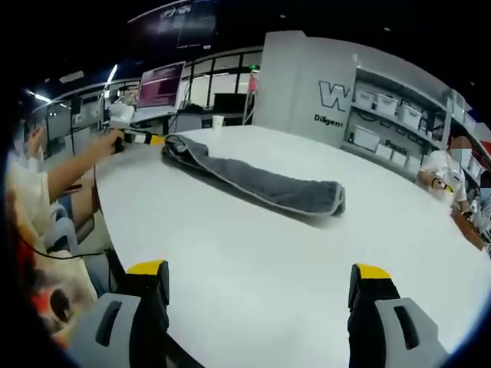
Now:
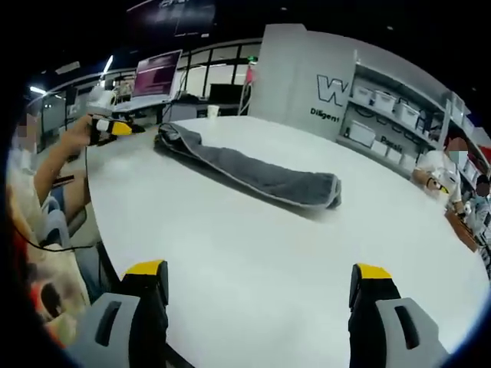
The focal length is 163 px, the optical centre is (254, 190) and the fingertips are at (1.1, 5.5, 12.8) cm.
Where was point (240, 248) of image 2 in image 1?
[247, 254]
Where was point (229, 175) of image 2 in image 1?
[236, 185]
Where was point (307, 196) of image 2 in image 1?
[312, 205]
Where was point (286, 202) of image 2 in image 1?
[291, 210]
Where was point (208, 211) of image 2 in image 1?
[216, 220]
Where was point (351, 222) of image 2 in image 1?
[355, 228]
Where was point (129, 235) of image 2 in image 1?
[137, 242]
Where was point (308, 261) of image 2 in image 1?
[312, 267]
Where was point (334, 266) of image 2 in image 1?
[337, 270]
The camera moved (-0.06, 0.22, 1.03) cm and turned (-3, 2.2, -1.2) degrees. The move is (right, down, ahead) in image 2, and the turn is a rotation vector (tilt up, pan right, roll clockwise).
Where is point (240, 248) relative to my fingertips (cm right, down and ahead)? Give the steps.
In image 1: (247, 254)
Lens distortion: small
Corrected for the turn = (247, 254) rotated by (3, -2.2, 1.2) degrees = (240, 244)
Parallax in y = 244 - 248 = -4 px, too small to triangulate
Depth by eye ~ 18.5 cm
Right of the camera ~ -1.6 cm
Down from the camera ~ 6.8 cm
Offset = (right, down, depth) - fingertips = (-1.6, 6.8, 18.5) - (1.1, 5.5, 12.8) = (-2.7, 1.3, 5.7) cm
Would the fingertips close on that exact spot? no
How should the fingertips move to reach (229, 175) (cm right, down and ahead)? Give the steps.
In image 1: (236, 185)
Lens distortion: small
Corrected for the turn = (236, 185) rotated by (3, -2.2, 1.2) degrees = (230, 176)
Parallax in x = 230 - 229 = 1 px, too small to triangulate
Depth by eye ~ 29.3 cm
Right of the camera ~ -4.5 cm
Down from the camera ~ -2.9 cm
Offset = (right, down, depth) - fingertips = (-4.5, -2.9, 29.3) - (1.1, 5.5, 12.8) = (-5.6, -8.4, 16.5) cm
Would the fingertips close on that exact spot? no
